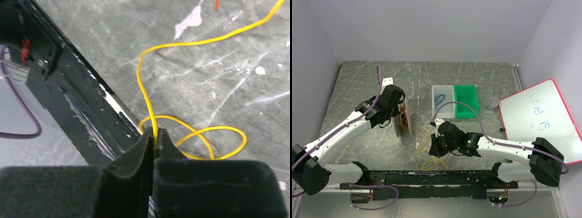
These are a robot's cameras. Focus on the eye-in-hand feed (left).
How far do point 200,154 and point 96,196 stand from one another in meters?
0.192

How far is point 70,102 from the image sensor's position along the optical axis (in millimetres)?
309

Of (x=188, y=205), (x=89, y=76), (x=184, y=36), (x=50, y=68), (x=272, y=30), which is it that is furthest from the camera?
(x=50, y=68)

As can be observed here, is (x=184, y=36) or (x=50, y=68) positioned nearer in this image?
(x=184, y=36)

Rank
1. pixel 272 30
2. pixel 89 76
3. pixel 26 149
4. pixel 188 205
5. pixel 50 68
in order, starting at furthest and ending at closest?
1. pixel 26 149
2. pixel 50 68
3. pixel 89 76
4. pixel 272 30
5. pixel 188 205

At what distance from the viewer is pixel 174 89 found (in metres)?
0.213

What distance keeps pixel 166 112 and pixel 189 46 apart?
0.248 feet

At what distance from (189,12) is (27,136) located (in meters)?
0.259

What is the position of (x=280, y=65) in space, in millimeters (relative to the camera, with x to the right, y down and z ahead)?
(113, -37, 152)

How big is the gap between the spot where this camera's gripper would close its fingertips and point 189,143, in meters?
0.079

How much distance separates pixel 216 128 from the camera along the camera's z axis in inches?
7.61

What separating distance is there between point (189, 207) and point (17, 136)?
29.3 centimetres

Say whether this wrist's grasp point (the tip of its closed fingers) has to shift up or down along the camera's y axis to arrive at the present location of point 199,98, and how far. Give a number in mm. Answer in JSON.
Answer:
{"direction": "up", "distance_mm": 28}

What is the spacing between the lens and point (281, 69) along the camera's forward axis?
0.152 m

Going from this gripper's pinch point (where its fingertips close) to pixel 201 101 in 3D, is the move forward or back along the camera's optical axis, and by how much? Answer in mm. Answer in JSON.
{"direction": "forward", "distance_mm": 48}

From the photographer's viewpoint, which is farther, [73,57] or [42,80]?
[42,80]

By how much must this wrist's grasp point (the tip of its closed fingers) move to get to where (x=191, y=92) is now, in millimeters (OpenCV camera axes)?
(39, -35, 53)

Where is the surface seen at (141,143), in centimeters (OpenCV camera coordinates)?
(-0.2, 2.0, 11.4)

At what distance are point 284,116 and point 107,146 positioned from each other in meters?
0.219

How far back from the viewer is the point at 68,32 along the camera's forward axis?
0.291 meters

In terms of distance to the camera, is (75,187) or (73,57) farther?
(73,57)

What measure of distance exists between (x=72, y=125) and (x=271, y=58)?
0.281 metres

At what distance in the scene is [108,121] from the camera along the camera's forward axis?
27.7 cm

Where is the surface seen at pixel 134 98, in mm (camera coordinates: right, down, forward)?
(-12, -13, 246)

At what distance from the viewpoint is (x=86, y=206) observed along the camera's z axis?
32mm

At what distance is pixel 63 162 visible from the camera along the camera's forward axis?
0.355 metres

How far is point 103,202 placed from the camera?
1.47 inches
